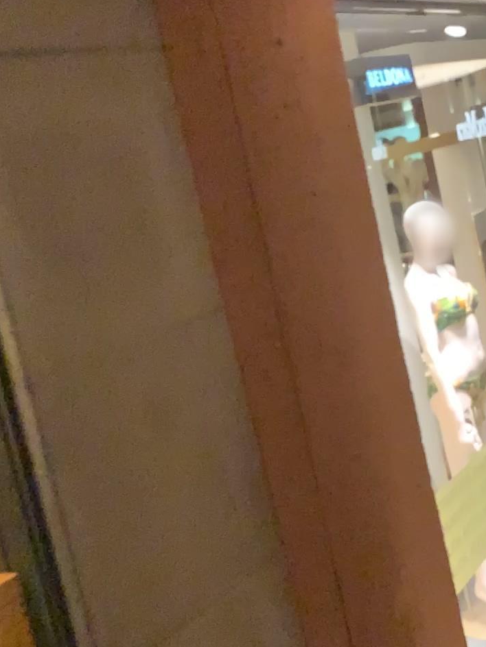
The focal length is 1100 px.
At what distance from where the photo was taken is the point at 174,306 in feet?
6.55

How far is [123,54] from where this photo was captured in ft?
6.37

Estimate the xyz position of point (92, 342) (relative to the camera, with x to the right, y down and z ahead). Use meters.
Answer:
(-0.24, 0.03, 1.80)

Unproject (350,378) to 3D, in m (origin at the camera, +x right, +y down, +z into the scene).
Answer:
(0.24, 0.12, 2.47)

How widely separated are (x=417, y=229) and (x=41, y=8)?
2948 millimetres

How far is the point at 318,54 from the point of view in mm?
2490

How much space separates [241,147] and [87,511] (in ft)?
2.77

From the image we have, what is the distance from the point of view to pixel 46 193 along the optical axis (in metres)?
1.76

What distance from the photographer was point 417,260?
456 cm

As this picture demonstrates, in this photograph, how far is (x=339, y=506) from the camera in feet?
7.82

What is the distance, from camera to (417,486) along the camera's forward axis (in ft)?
8.64

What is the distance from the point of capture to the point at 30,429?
1.71m

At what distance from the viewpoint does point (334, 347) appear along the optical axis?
2.44 meters

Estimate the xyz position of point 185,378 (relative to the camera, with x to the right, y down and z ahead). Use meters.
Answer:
(-0.10, 0.10, 2.00)
